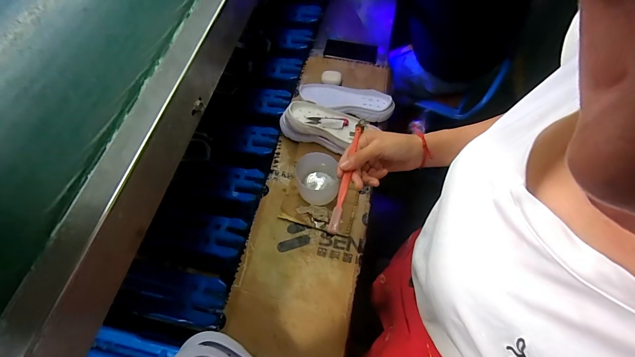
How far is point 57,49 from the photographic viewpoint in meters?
0.442

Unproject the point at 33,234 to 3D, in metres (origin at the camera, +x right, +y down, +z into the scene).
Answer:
(-0.278, 0.055, 0.302)

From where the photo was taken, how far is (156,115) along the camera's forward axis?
0.366 meters

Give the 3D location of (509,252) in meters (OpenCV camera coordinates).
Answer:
(0.135, 0.052, 0.217)

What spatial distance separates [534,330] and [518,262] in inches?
1.66

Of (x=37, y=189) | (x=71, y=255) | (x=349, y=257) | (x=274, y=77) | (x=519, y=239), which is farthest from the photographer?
(x=274, y=77)

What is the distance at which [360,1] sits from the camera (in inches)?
44.40

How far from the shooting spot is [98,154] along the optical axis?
1.116 ft

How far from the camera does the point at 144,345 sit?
627 mm

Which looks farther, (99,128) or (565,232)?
(99,128)

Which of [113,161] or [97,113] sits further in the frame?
[97,113]

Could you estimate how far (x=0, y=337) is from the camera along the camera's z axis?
259 mm

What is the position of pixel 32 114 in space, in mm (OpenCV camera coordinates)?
(-350, -79, 378)

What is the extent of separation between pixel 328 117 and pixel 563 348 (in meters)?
0.628

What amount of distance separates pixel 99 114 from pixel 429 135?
1.405ft

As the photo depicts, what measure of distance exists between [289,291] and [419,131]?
81.7cm

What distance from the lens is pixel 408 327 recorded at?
43.7 centimetres

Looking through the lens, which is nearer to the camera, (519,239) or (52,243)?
(519,239)

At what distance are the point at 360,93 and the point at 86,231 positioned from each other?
0.689 m

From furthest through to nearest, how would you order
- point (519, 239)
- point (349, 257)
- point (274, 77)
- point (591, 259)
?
1. point (274, 77)
2. point (349, 257)
3. point (519, 239)
4. point (591, 259)

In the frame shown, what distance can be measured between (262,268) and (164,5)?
19.46 inches

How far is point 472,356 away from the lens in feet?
0.763

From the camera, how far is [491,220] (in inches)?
9.41
